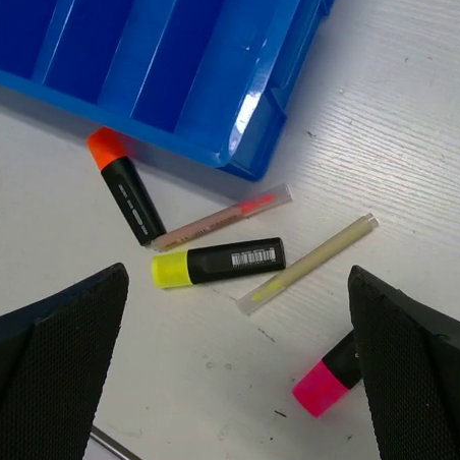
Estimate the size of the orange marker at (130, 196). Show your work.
Physical size ≈ 10.5 cm
Edge pixels: (98, 131), (152, 240)
Size in the image = √((152 − 98)² + (240 − 131)²) = 122 px
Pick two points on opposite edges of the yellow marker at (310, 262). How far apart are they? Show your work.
Physical size ≈ 12.1 cm
Edge pixels: (240, 310), (375, 219)
Size in the image = √((375 − 240)² + (310 − 219)²) = 163 px
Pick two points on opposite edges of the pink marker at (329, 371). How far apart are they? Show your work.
Physical size ≈ 2.6 cm
Edge pixels: (320, 361), (348, 391)
Size in the image = √((348 − 320)² + (391 − 361)²) = 41 px
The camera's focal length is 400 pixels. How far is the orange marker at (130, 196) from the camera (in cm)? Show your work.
Depth = focal length × physical size ÷ size in the image = 400 × 10.5 ÷ 122 = 34.4 cm
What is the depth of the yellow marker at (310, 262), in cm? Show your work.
Depth = focal length × physical size ÷ size in the image = 400 × 12.1 ÷ 163 = 29.7 cm
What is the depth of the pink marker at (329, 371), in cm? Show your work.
Depth = focal length × physical size ÷ size in the image = 400 × 2.6 ÷ 41 = 25.4 cm
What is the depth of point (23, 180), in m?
0.375
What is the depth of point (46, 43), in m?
0.361
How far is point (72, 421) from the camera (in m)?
0.105
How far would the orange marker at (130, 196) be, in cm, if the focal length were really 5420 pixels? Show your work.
Depth = focal length × physical size ÷ size in the image = 5420 × 10.5 ÷ 122 = 466.5 cm
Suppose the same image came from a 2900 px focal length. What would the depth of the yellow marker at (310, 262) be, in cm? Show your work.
Depth = focal length × physical size ÷ size in the image = 2900 × 12.1 ÷ 163 = 215.3 cm
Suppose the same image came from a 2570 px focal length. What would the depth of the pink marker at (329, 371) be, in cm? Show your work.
Depth = focal length × physical size ÷ size in the image = 2570 × 2.6 ÷ 41 = 163.0 cm
